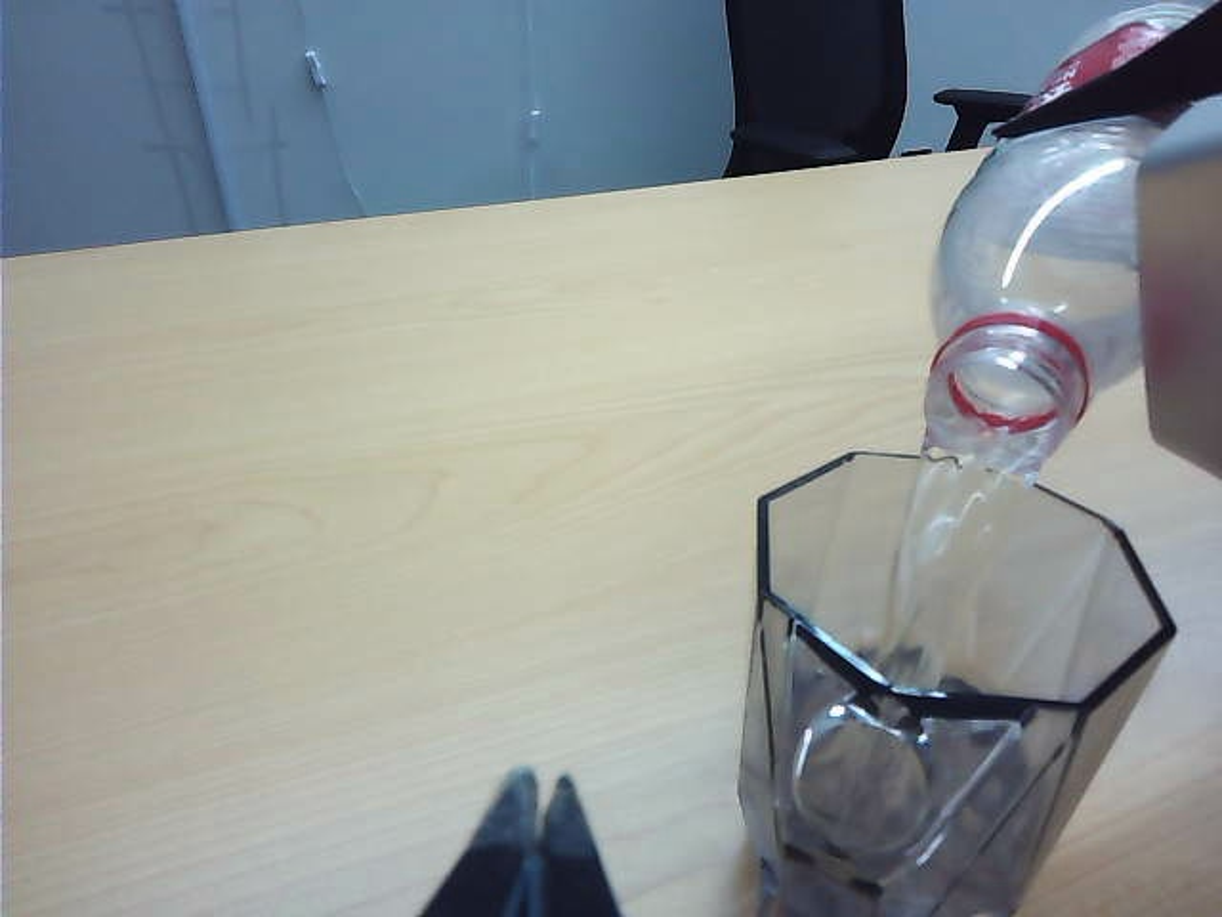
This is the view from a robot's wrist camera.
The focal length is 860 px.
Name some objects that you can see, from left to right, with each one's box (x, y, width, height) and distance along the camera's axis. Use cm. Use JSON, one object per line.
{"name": "black office chair", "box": [726, 0, 299, 178], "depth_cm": 157.7}
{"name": "clear octagonal cup", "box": [739, 453, 435, 464], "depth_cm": 14.6}

